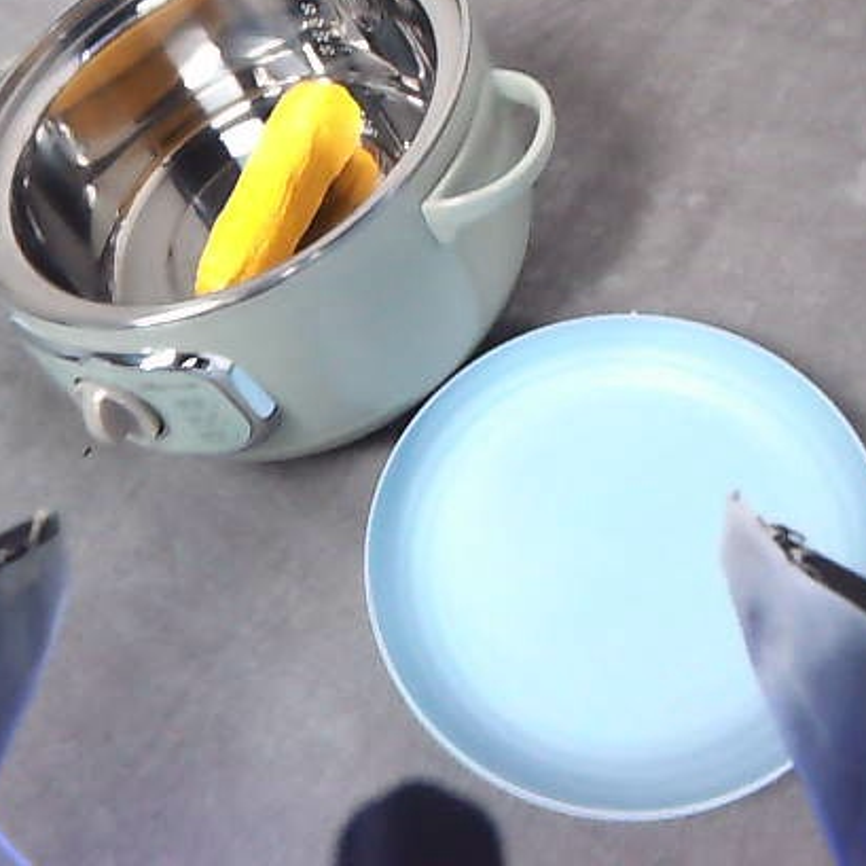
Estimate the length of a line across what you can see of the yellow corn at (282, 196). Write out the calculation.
Actual span ~ 3.8 cm
Edges: (241, 175), (315, 214)
Apparent span = sqrt((315 - 241)**2 + (214 - 175)**2) = 84 px
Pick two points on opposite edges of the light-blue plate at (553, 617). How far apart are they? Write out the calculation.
Actual span ~ 19.8 cm
Edges: (493, 779), (743, 340)
Apparent span = sqrt((743 - 493)**2 + (779 - 340)**2) = 505 px
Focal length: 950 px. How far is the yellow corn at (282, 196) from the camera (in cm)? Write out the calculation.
Depth = focal length * actual span / apparent span = 950 * 3.8 / 84 = 43.0 cm
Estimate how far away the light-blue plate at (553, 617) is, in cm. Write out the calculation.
Depth = focal length * actual span / apparent span = 950 * 19.8 / 505 = 37.2 cm
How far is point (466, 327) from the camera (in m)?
0.41
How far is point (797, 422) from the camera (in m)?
0.38
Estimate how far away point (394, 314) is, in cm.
37.9
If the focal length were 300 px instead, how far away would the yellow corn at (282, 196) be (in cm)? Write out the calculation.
Depth = focal length * actual span / apparent span = 300 * 3.8 / 84 = 13.6 cm
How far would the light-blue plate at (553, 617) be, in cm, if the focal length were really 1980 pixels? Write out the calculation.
Depth = focal length * actual span / apparent span = 1980 * 19.8 / 505 = 77.6 cm
